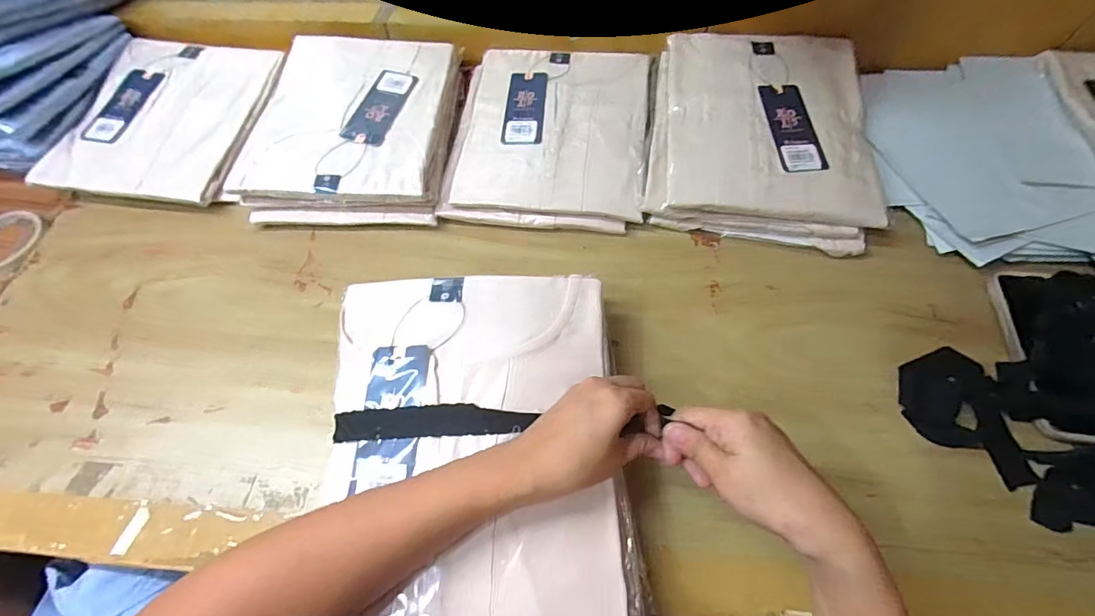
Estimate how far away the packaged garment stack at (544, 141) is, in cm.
55.6
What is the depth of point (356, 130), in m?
0.53
